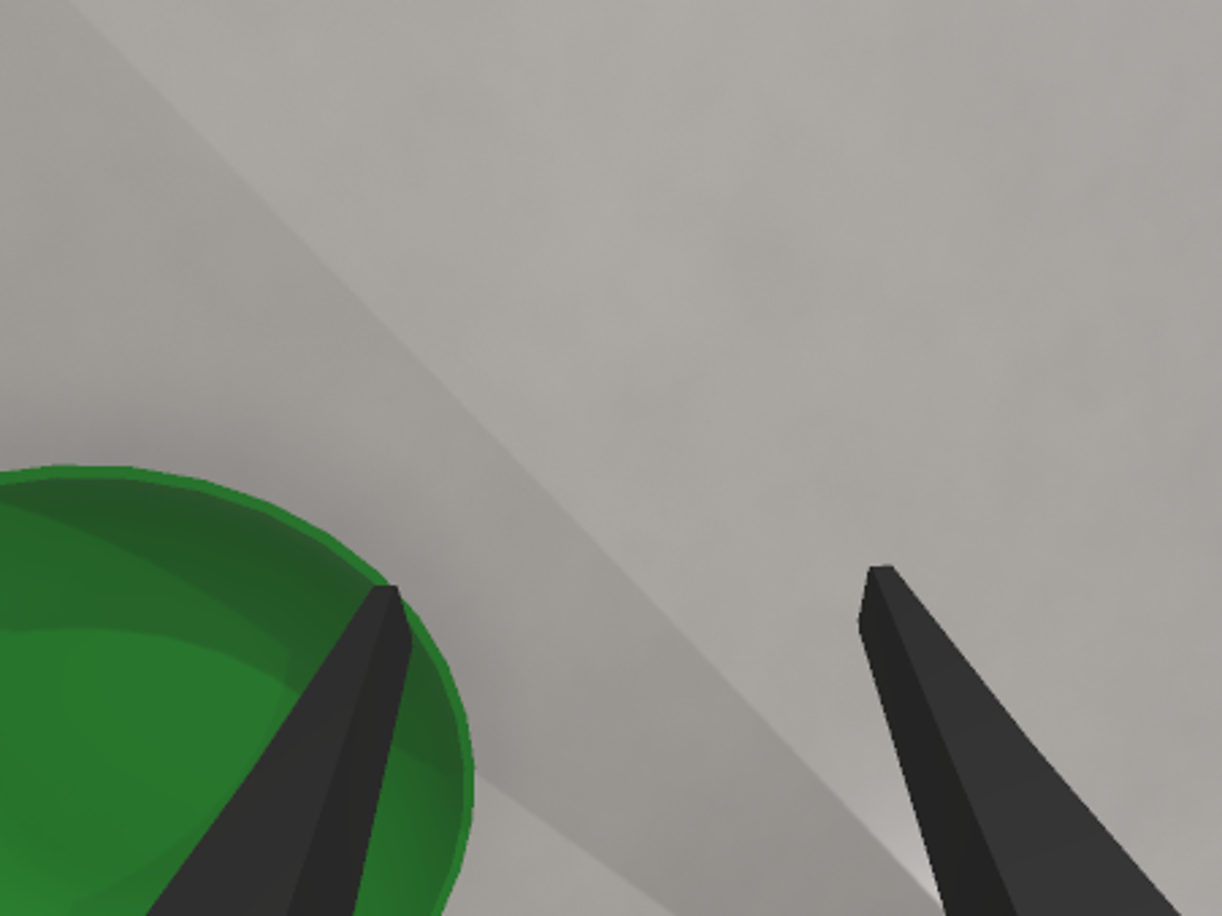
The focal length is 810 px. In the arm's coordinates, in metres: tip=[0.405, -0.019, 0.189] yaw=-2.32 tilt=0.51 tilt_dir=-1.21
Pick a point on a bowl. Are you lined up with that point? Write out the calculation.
Bowl: pixel (144, 722)
Where the gripper would land: (544, 490)
Gap right in the picture ≈ -0.121 m
Gap up in the picture ≈ -0.056 m
Picture right, in the arm's axes = (cos(yaw), sin(yaw)) = (cos(-2.32), sin(-2.32)) = (-0.681, -0.732)
Picture up, in the arm's axes = (-sin(yaw), cos(yaw)) = (0.732, -0.681)
Move = gap right · picture right + gap up · picture up = -0.121 · (-0.681, -0.732) + (-0.056) · (0.732, -0.681) = (0.041, 0.127) m
Goal = tip + move = (0.405, -0.019) + (0.041, 0.127) = (0.446, 0.108) m
Length of the move = √(0.041² + 0.127²) = 0.133 m
Lined up (within 0.02 m)? 0.133 ≥ 0.02, so no
